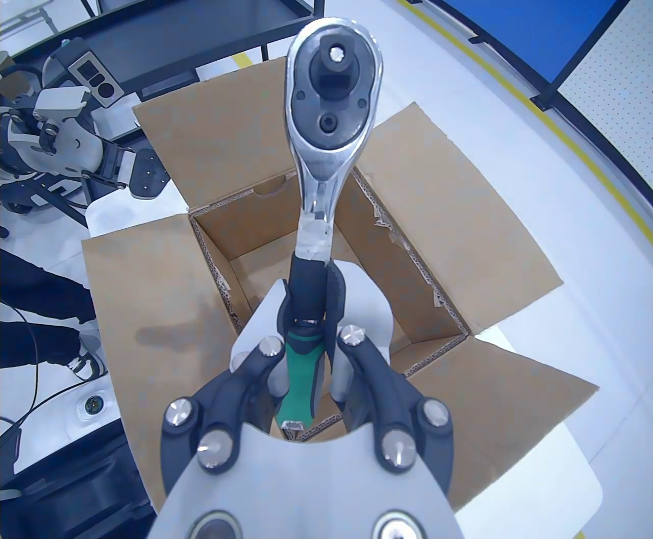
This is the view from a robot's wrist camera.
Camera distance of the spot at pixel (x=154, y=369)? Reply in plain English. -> The range from the camera to the spot at pixel (x=154, y=369) is 22.9 cm.
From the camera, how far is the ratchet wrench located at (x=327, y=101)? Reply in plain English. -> Along the camera's viewing axis, the ratchet wrench located at (x=327, y=101) is 8.9 cm out.
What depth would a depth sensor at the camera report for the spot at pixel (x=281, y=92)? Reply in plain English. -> The camera sees the spot at pixel (x=281, y=92) at a depth of 30.1 cm.
